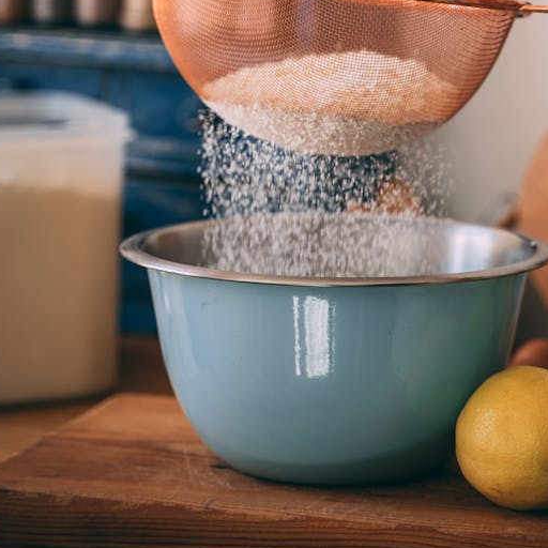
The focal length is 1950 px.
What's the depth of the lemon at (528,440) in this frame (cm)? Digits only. 98.1
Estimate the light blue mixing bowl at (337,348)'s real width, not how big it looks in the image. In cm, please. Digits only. 18.2
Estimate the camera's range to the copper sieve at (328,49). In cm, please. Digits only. 106.8
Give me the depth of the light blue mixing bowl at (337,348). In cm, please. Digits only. 100.0
